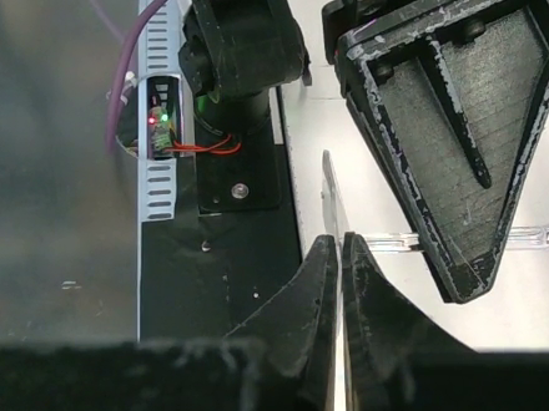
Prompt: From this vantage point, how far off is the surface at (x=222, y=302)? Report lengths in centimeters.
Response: 43.3 cm

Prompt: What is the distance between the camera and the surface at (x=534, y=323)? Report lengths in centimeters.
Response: 44.3 cm

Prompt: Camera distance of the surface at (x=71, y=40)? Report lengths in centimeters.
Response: 53.2 cm

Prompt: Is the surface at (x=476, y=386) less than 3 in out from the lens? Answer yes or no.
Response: yes

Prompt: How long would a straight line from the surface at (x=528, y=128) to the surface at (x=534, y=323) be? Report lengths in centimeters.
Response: 34.7 cm

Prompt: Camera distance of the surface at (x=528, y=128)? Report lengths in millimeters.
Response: 155 mm

